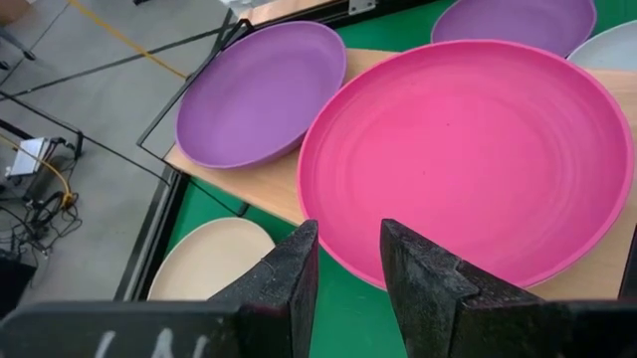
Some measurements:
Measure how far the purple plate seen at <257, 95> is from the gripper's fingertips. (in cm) 28.9 cm
